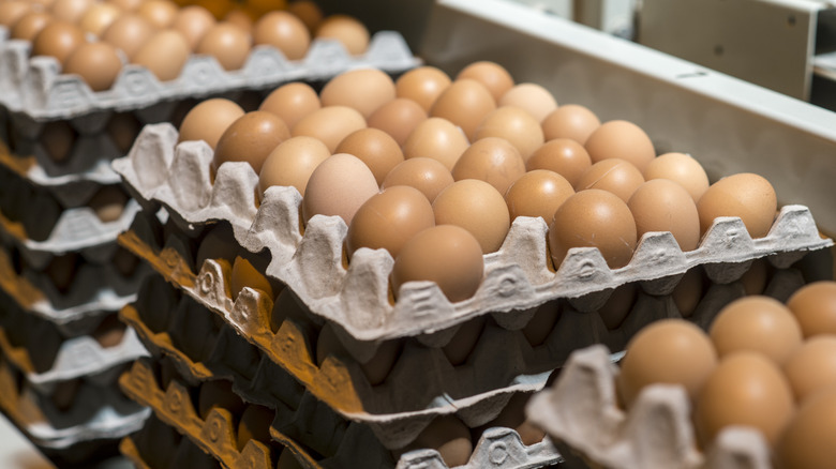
what's the real distance the egg near [667, 359] to the tan egg shell near [594, 227]
(in cm) Just the number. 17.3
How wide does the tan egg shell near [594, 227] measure? (in cm) Just the number. 4.3
Confirm or deny: the egg near [667, 359] is wider than 2 cm. yes
Grasp planning: width of the brown egg near [744, 397]? (in cm) Just the number. 4.3
The egg near [667, 359] and the tan egg shell near [594, 227]: which of them is farther from the lens? tan egg shell
